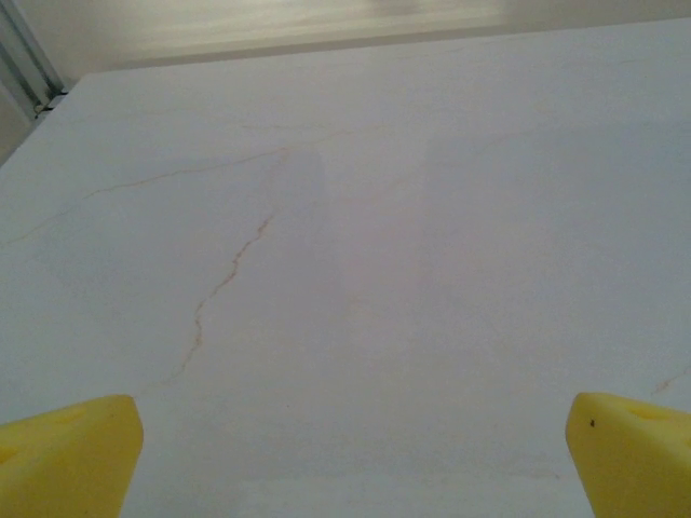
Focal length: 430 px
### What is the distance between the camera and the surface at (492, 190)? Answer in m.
around 0.238 m

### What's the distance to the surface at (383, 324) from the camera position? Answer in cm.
around 18.6 cm

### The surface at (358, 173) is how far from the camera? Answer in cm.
around 25.9 cm

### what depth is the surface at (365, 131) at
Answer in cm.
around 29.0 cm

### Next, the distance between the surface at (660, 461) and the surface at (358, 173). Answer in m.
around 0.212 m

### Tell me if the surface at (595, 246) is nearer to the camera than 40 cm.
yep

